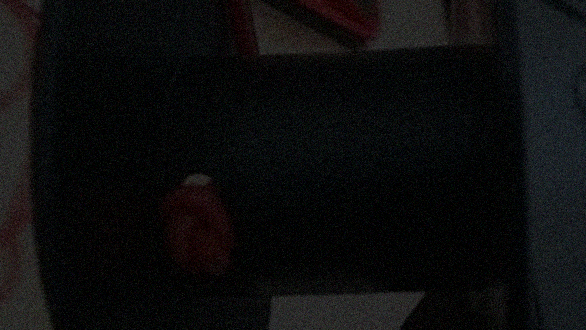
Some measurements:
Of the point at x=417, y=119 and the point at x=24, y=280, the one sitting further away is the point at x=24, y=280.
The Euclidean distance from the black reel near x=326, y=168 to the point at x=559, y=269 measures 83 inches.
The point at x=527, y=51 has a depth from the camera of 92 inches.
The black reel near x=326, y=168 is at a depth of 4 inches.
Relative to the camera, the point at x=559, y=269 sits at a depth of 79 inches.
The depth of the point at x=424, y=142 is 4 inches.
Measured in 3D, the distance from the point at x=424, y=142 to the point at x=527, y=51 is 95 inches.
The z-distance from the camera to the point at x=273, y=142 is 4 inches.
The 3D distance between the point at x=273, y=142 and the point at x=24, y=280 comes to 9 inches.
